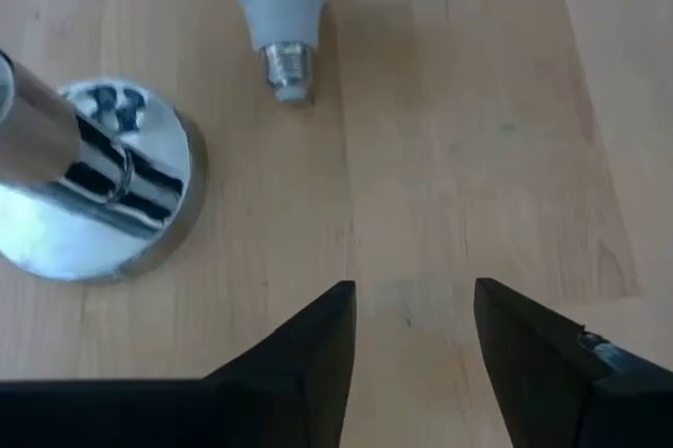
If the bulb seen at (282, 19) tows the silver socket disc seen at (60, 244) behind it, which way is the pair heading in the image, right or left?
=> right
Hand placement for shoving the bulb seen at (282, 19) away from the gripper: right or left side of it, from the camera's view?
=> right
